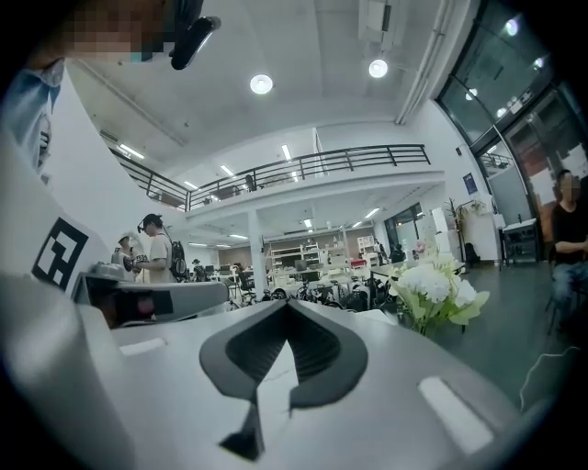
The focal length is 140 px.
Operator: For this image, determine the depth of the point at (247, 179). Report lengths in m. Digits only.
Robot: 3.788
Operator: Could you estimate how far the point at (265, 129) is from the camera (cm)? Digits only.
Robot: 365.5
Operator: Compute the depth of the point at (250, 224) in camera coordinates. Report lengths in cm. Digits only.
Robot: 325.8
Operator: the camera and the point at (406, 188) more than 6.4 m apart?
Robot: No.
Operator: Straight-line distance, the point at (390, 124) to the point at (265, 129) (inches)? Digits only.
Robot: 156.4
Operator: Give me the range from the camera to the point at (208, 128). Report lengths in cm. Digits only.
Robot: 353.5
